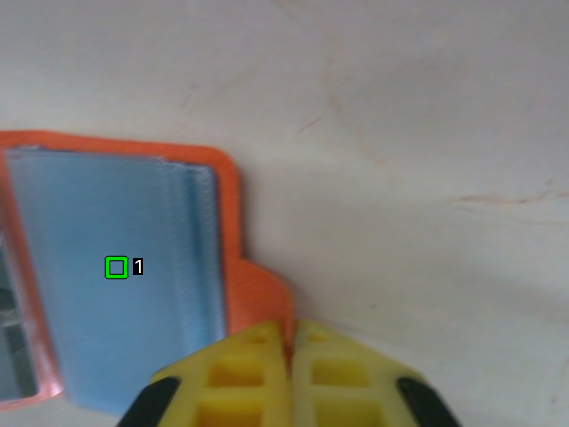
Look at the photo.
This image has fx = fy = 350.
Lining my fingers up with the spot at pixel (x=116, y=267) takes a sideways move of 52 millimeters left.
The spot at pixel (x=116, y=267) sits 105 millimeters from the camera.
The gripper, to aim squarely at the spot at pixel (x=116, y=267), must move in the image up.
